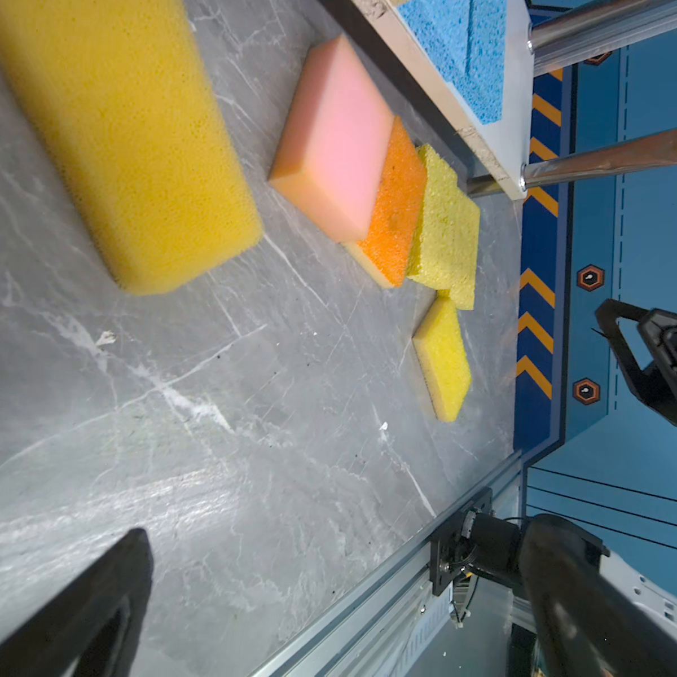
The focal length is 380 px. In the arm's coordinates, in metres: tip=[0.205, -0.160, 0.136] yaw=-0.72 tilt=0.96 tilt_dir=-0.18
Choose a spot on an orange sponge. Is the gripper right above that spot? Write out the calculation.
Orange sponge: pixel (383, 250)
Spot straight below the gripper: (119, 446)
Offset right in the image ≈ 0.190 m
Offset up in the image ≈ 0.105 m
Image right, in the arm's axes = (cos(yaw), sin(yaw)) = (cos(-0.72), sin(-0.72)) = (0.752, -0.659)
Image up, in the arm's axes = (-sin(yaw), cos(yaw)) = (0.659, 0.752)
Move = offset right × image right + offset up × image up = 0.190 × (0.752, -0.659) + 0.105 × (0.659, 0.752) = (0.212, -0.046) m
Target = tip + move = (0.205, -0.160) + (0.212, -0.046) = (0.417, -0.206) m
Length of the move = √(0.212² + (-0.046)²) = 0.217 m
Lined up (within 0.02 m)? 0.217 ≥ 0.02, so no
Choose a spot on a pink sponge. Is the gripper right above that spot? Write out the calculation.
Pink sponge: pixel (331, 151)
Spot straight below the gripper: (119, 446)
Offset right in the image ≈ 0.113 m
Offset up in the image ≈ 0.151 m
Image right, in the arm's axes = (cos(yaw), sin(yaw)) = (cos(-0.72), sin(-0.72)) = (0.752, -0.659)
Image up, in the arm's axes = (-sin(yaw), cos(yaw)) = (0.659, 0.752)
Move = offset right × image right + offset up × image up = 0.113 × (0.752, -0.659) + 0.151 × (0.659, 0.752) = (0.184, 0.039) m
Target = tip + move = (0.205, -0.160) + (0.184, 0.039) = (0.389, -0.121) m
Length of the move = √(0.184² + 0.039²) = 0.188 m
Lined up (within 0.02 m)? 0.188 ≥ 0.02, so no
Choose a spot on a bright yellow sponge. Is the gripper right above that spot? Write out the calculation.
Bright yellow sponge: pixel (448, 231)
Spot straight below the gripper: (119, 446)
Offset right in the image ≈ 0.325 m
Offset up in the image ≈ 0.142 m
Image right, in the arm's axes = (cos(yaw), sin(yaw)) = (cos(-0.72), sin(-0.72)) = (0.752, -0.659)
Image up, in the arm's axes = (-sin(yaw), cos(yaw)) = (0.659, 0.752)
Move = offset right × image right + offset up × image up = 0.325 × (0.752, -0.659) + 0.142 × (0.659, 0.752) = (0.338, -0.107) m
Target = tip + move = (0.205, -0.160) + (0.338, -0.107) = (0.543, -0.267) m
Length of the move = √(0.338² + (-0.107)²) = 0.355 m
Lined up (within 0.02 m)? 0.355 ≥ 0.02, so no
